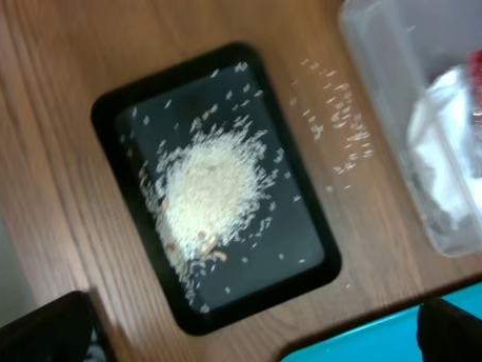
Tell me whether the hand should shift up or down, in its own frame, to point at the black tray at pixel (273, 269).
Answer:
down
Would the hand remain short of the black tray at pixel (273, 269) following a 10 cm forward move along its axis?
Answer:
yes
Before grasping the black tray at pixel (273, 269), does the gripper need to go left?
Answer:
no
